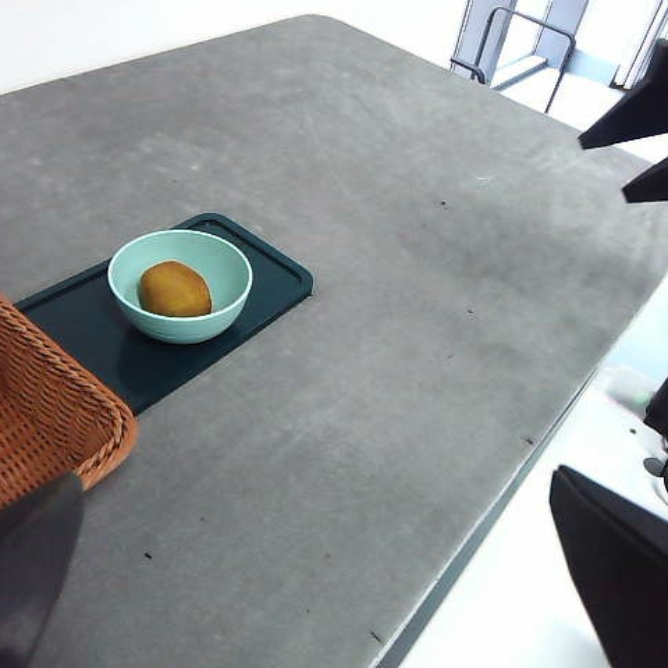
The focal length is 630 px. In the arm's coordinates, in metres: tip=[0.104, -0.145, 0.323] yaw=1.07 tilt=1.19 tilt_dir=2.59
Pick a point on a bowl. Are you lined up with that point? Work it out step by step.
Bowl: pixel (181, 329)
Spot straight below the gripper: below the image
Error right in the image: about -0.087 m
Error up in the image: about 0.317 m
Image right, in the arm's axes = (cos(yaw), sin(yaw)) = (cos(1.07), sin(1.07)) = (0.480, 0.877)
Image up, in the arm's axes = (-sin(yaw), cos(yaw)) = (-0.877, 0.480)
Move = error right * image right + error up * image up = -0.087 * (0.480, 0.877) + 0.317 * (-0.877, 0.480) = (-0.320, 0.076) m
New position = tip + move = (0.104, -0.145) + (-0.320, 0.076) = (-0.216, -0.069) m
Distance to move = sqrt((-0.320)^2 + 0.076^2) = 0.329 m
Lined up (within 0.02 m)? 0.329 >= 0.02, so no
